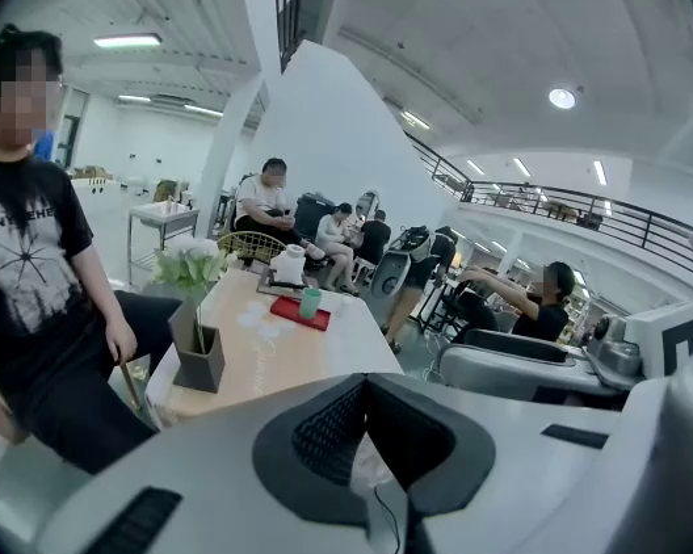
Prompt: between pixel (391, 114) and pixel (226, 143) which is further from camera
Response: pixel (391, 114)

Prompt: Give a pixel on any tray, and its distance along the optical axis in feet.
Response: (295, 315), 2.1 ft

